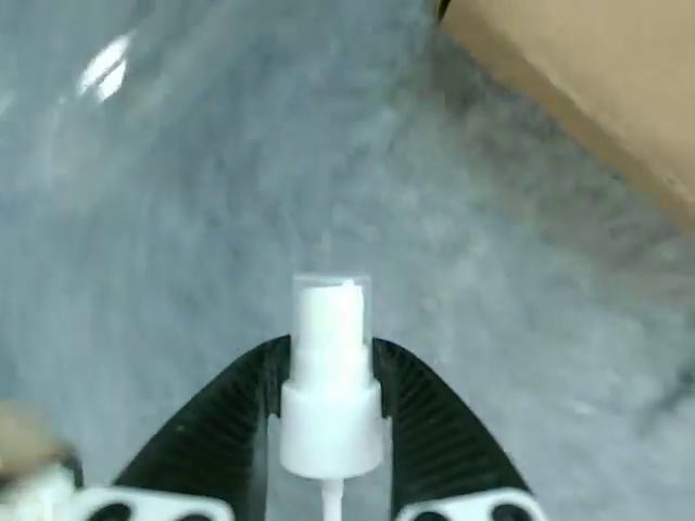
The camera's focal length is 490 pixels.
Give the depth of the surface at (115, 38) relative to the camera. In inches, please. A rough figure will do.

6

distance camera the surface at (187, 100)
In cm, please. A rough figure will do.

16

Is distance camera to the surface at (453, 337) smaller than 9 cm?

no

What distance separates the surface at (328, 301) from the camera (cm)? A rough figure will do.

11

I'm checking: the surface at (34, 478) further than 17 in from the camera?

no

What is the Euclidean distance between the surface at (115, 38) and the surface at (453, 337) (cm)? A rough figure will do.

15

